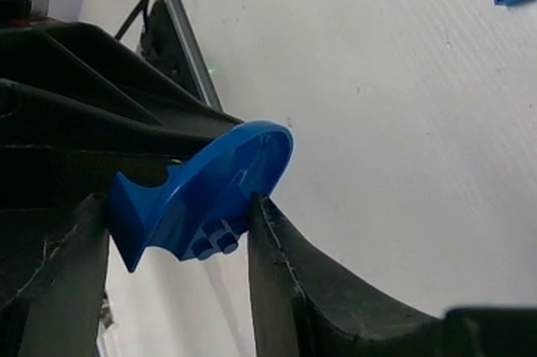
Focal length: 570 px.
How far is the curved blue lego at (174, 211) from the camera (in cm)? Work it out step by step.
True size ≈ 4.6 cm
Edge pixels: (113, 236), (287, 167)
Apparent size = √((287 - 113)² + (236 - 167)²) = 187 px
Depth = focal length × true size / apparent size = 570 × 4.6 / 187 = 14.0 cm
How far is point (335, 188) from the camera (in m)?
0.415
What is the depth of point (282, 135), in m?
0.135
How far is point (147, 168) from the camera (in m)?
0.151
